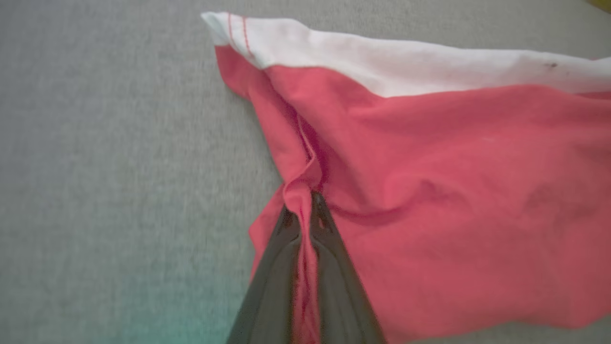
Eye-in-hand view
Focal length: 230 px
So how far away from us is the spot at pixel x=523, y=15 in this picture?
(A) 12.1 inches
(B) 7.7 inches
B
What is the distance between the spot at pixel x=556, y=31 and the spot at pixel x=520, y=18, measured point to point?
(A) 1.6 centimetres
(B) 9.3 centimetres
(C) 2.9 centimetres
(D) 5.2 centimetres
D
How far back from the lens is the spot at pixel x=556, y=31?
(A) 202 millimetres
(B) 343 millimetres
A
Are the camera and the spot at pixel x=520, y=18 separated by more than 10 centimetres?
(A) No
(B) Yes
B
